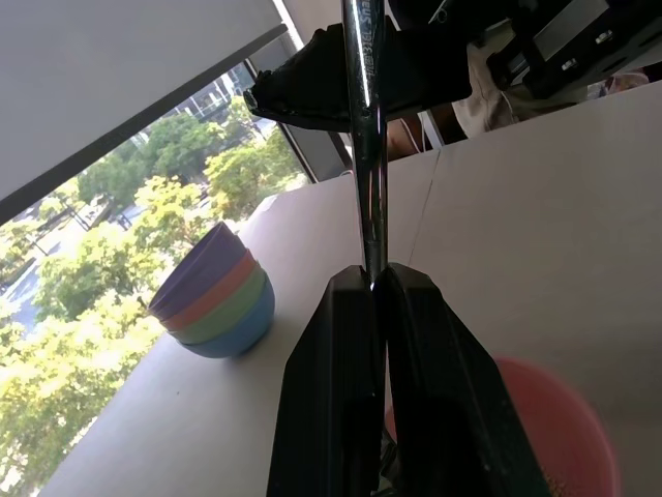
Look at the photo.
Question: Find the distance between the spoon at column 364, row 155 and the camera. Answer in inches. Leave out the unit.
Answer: 3.9

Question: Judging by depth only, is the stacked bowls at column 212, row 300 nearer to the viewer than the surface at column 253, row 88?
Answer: No.

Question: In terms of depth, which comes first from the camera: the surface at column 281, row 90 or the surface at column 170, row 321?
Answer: surface at column 281, row 90

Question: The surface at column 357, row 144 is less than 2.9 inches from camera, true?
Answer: No.

